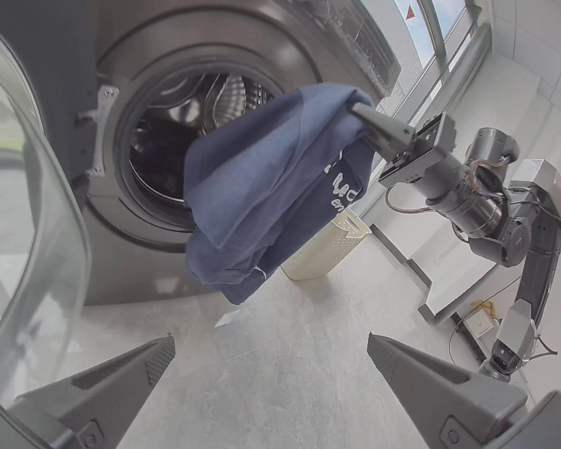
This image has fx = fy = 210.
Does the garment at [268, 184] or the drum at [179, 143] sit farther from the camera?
the drum
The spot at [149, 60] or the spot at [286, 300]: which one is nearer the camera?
the spot at [149, 60]
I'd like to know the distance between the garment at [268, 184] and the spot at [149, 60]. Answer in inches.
about 8.7 inches
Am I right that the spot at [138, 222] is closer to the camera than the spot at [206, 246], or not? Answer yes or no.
no
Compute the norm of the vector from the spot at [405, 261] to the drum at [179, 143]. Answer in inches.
about 103.1 inches
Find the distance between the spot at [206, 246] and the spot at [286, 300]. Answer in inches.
about 27.0 inches
